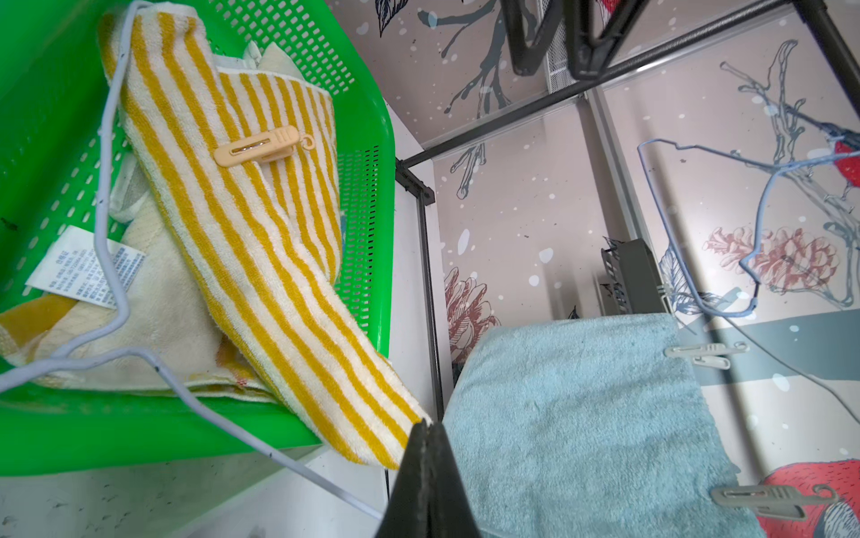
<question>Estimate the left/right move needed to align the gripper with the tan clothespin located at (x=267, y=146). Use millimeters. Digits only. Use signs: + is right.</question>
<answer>-123</answer>
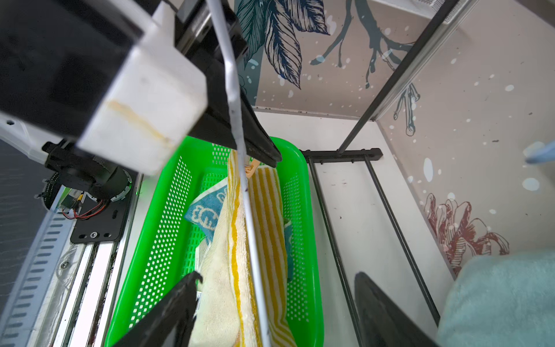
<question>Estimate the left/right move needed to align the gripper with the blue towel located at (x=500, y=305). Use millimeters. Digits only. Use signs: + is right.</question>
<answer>311</answer>
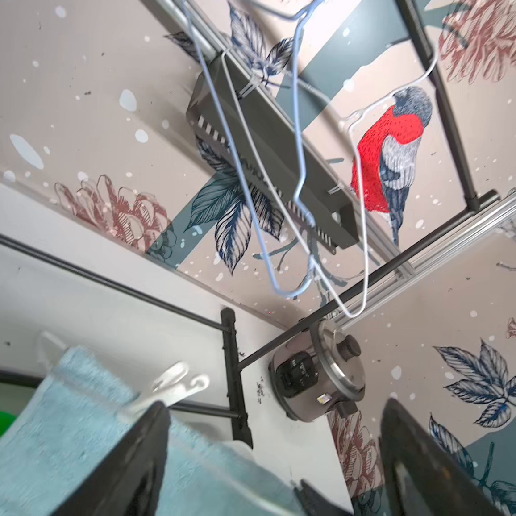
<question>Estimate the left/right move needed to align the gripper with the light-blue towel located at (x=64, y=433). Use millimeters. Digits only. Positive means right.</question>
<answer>-152</answer>
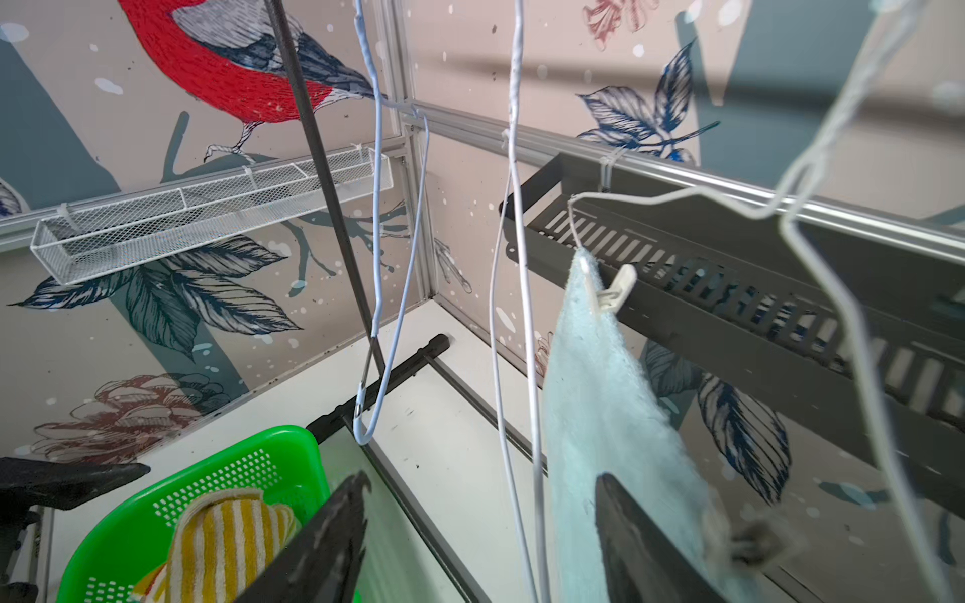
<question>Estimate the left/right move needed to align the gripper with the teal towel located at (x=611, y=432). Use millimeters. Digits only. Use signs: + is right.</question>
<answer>91</answer>
